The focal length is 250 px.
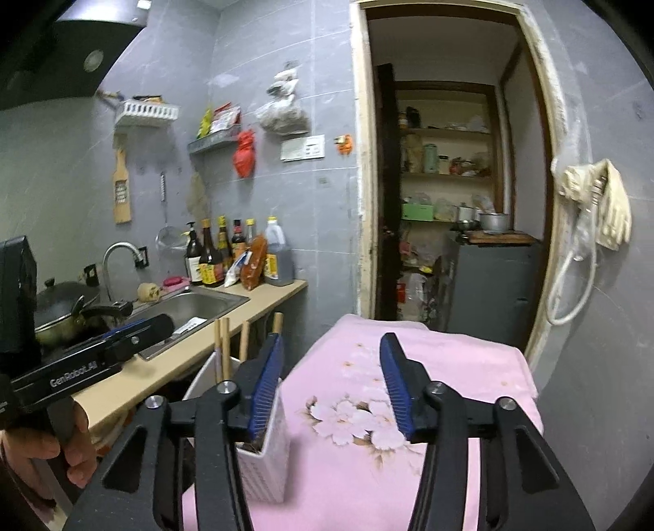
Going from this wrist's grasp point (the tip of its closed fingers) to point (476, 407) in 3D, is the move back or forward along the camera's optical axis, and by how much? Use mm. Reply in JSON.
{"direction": "back", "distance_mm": 59}

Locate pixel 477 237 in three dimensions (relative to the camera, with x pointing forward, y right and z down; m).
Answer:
(1.085, 0.739, -0.192)

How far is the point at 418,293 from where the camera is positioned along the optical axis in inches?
67.37

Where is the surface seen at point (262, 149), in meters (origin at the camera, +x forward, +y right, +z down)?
(0.897, -0.268, -0.507)

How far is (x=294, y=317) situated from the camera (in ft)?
3.47

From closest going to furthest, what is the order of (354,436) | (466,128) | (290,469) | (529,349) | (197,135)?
(290,469) → (354,436) → (529,349) → (197,135) → (466,128)

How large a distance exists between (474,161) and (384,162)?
869mm

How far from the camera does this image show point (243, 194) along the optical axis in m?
0.99

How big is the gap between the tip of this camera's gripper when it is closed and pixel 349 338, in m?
0.45

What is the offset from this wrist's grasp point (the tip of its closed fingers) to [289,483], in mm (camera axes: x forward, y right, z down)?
(112, -53, 235)

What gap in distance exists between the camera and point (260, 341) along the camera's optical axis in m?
1.01

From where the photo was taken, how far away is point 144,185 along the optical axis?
75.3cm

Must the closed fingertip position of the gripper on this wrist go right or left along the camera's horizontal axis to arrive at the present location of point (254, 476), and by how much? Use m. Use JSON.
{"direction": "left", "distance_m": 0.074}

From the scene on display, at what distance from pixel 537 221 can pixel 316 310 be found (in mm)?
1296

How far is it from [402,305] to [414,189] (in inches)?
38.89

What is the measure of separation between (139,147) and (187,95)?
371mm

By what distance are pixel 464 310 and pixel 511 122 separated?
1462 mm

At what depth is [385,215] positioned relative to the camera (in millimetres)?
1638

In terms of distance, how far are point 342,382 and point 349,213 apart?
58.5 centimetres

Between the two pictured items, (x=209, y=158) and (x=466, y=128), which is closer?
(x=209, y=158)

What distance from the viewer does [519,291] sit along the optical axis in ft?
3.23

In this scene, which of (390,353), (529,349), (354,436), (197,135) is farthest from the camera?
(197,135)

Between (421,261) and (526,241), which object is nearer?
(526,241)

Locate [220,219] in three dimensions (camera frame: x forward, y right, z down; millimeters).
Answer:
(1005, -474, -243)

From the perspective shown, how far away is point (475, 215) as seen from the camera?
1712 mm

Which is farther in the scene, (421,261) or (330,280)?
(421,261)

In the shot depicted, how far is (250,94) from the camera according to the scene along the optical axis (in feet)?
2.75
